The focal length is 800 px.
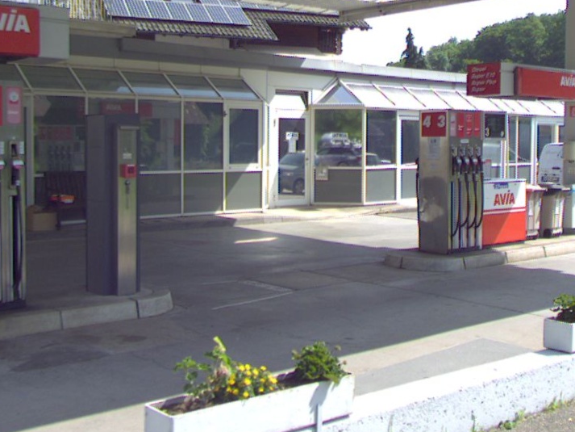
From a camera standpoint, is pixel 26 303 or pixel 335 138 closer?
pixel 26 303

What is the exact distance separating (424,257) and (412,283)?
117cm

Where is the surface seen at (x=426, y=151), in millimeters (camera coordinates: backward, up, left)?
(-11279, 874, -1945)

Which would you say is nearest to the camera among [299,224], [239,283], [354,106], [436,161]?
[239,283]

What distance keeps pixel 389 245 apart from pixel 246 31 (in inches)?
762

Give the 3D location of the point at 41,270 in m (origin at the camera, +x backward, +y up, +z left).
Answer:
(-10.16, -0.67, 3.14)

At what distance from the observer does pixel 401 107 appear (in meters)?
20.2

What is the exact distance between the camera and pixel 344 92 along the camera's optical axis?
64.3 ft

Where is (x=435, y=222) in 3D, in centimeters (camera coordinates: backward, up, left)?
(-1124, -8, -205)

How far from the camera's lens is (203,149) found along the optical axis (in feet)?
53.5

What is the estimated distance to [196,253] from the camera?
1206 cm

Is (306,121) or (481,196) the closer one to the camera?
(481,196)

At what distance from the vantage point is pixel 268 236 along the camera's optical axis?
14.1 metres

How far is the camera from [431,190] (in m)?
11.3

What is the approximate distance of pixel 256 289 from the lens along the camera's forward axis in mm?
9103

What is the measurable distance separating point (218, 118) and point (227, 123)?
1.30 ft

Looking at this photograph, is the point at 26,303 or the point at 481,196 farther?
the point at 481,196

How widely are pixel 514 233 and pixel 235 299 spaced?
210 inches

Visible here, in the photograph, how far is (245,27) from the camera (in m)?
31.1

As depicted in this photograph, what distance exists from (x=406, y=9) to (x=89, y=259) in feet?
38.7

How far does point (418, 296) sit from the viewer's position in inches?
343

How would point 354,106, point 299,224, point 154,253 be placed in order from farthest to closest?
point 354,106 → point 299,224 → point 154,253

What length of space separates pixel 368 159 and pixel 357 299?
11.4m
